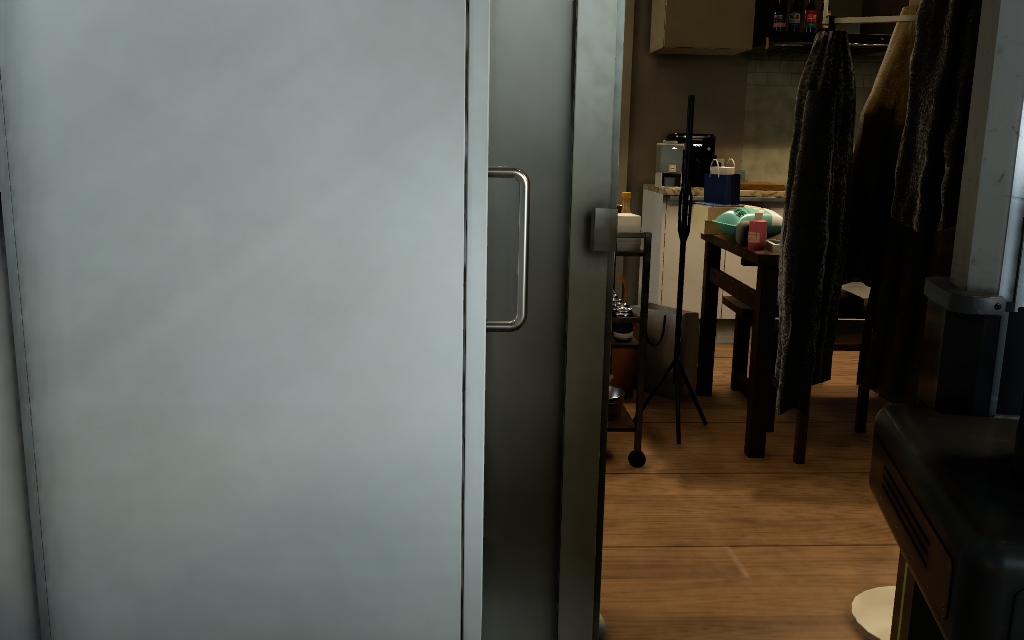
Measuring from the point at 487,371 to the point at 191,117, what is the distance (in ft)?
2.20

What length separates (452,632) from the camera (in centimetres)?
83.3

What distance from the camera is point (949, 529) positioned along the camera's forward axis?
55.3 centimetres

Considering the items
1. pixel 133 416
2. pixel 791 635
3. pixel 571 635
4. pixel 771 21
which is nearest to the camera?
pixel 133 416

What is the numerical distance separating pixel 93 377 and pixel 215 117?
0.812 ft

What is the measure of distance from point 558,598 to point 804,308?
0.92 m

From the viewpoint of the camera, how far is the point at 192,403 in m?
0.78

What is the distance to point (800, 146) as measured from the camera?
195.6 centimetres

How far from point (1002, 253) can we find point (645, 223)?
470.8cm

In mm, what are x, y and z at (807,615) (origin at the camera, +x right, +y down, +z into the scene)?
(720, 720, 2174)

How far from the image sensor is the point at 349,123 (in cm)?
73.8

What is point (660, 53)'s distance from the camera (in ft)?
17.39

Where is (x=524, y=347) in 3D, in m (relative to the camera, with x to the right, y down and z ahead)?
(0.018, 0.040, 1.308)

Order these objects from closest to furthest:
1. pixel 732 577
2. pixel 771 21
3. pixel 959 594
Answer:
pixel 959 594 → pixel 732 577 → pixel 771 21

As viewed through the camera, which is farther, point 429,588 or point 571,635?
point 571,635

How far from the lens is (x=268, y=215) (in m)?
0.75

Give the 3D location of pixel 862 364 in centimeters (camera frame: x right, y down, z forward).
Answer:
(86.9, 11.0, 221.5)

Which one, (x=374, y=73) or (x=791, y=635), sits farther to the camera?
(x=791, y=635)

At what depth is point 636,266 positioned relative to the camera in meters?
5.56

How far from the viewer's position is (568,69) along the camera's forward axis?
4.050 feet

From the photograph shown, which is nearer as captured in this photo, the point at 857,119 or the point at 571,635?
the point at 571,635

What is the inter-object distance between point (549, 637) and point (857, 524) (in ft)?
5.38

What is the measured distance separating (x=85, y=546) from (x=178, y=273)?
264 mm
